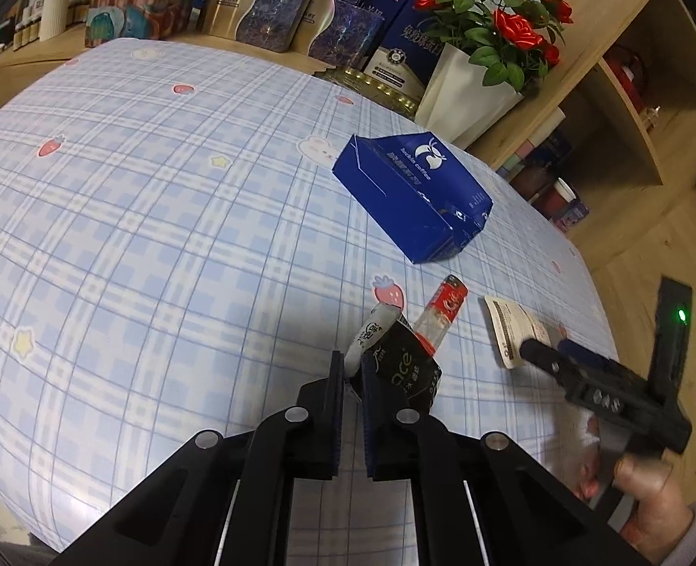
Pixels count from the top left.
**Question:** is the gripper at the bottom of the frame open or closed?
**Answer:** It's mostly closed, with just a narrow gap between the jaws.

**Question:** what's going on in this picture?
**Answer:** A wrist or hand-held camera looks over a table with a blue and white checked cloth, where black gripper jaws are at a small black packet near a blue box, while a hand holds another black gripper device at the right.

**Question:** Estimate the distance that separates the point at (332, 156) and the black tissue pack at pixel (402, 372).
**Answer:** 21.6 cm

**Question:** how much further back is the point at (215, 253) compared to the black tissue pack at pixel (402, 372)
**Answer:** 2.5 cm

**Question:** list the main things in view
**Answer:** blue box, black packet, red-capped tube, cream packet, flower pot, second gripper, hand

